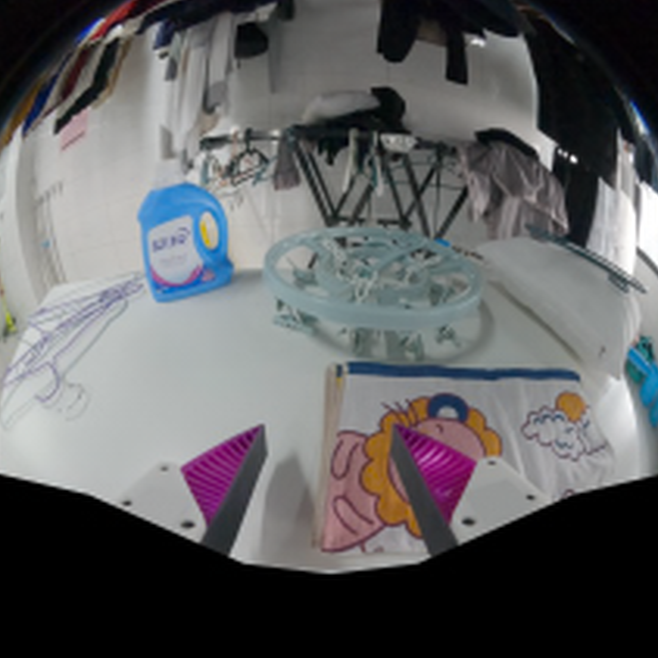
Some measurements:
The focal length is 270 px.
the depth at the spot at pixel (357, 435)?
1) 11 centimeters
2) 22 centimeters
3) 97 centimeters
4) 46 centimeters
2) 22 centimeters
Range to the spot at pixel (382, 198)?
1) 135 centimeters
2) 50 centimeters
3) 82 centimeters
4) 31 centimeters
1) 135 centimeters
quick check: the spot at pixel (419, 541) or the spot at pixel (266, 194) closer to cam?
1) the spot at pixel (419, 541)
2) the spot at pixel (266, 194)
1) the spot at pixel (419, 541)
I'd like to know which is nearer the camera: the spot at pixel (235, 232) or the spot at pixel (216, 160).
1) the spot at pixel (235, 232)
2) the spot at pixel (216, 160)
2) the spot at pixel (216, 160)
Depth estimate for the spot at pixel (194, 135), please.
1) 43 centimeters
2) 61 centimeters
2) 61 centimeters
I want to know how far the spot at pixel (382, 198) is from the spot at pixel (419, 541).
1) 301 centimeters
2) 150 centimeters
2) 150 centimeters
